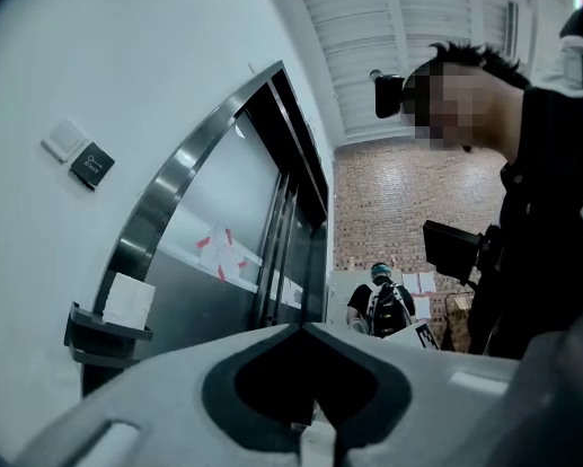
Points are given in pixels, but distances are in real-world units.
Give an estimate of the distance between pixel column 193, row 205 and pixel column 297, row 289.
4.6 feet.
Guess how far pixel column 438, row 197 is from the lens.
8.6 feet.
From the camera's point of view, is pixel column 233, row 237 or pixel column 354, row 123 farther away?
Pixel column 354, row 123.
Tell me how far into the scene pixel column 396, row 265 sits, measured from the camera.
7.6 feet.
Report the depth value at pixel column 193, row 205.
2.5 feet.
Can you tell how far pixel column 327, row 220 is from the camera?
8.5 feet.
Find the distance between pixel column 297, row 289 and the camera.
6.0 feet.
